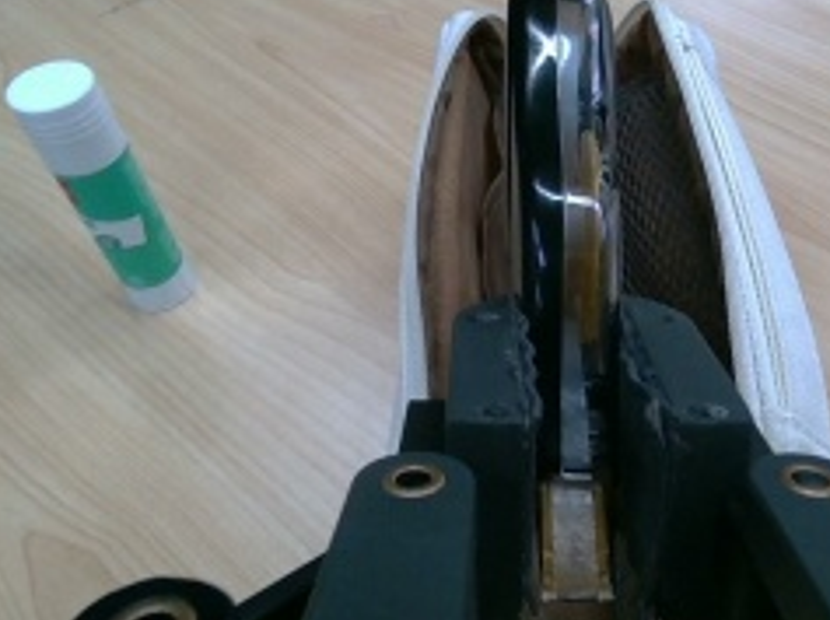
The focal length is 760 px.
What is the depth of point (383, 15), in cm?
41.9
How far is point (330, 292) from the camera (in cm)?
30.0
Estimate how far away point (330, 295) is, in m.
0.30
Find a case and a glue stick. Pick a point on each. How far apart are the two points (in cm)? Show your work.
Case: at (740, 299), depth ~ 15.1 cm
Glue stick: at (103, 187), depth ~ 24.5 cm
Gap in the image plane ~ 18.0 cm
Depth gap = 24.5 - 15.1 = 9.4 cm
Straight-line distance = sqrt(gap in the image plane**2 + depth gap**2) = sqrt(18.0**2 + 9.4**2) = 20.3 cm
